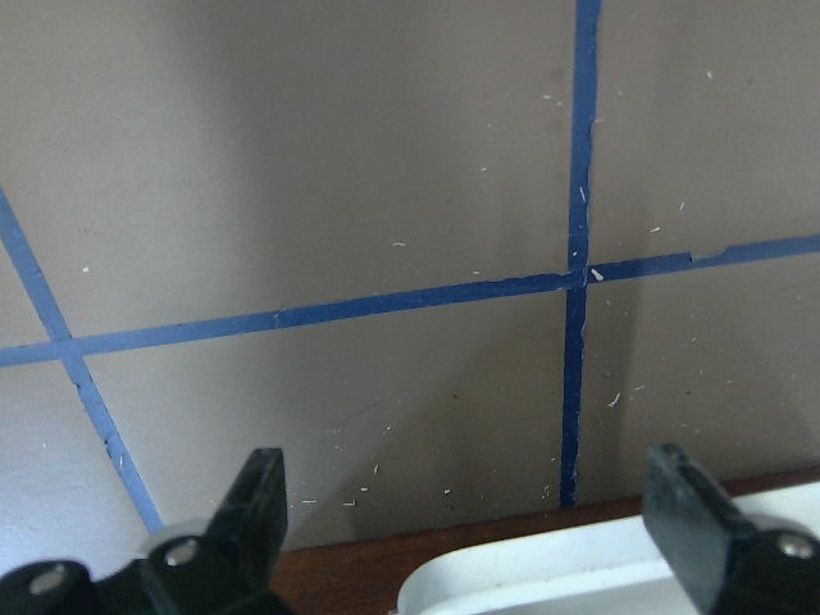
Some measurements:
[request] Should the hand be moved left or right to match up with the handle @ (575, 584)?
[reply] right
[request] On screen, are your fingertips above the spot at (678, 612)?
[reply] yes
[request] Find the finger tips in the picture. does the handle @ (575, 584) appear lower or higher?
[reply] lower
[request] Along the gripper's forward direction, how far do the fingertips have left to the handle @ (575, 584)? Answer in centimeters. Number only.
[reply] 3.3
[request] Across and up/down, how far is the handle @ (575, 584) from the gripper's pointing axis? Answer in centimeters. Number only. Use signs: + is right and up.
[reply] 4.1, -6.4
